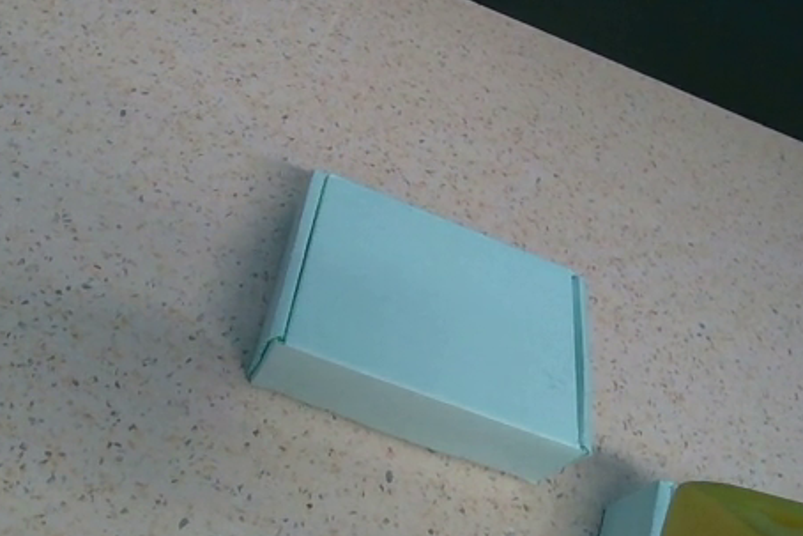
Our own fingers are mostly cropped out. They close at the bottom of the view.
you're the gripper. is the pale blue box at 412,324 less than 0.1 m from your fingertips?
nope
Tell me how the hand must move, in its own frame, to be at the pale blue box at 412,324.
right 0.040 m / down 0.093 m / forward 0.196 m
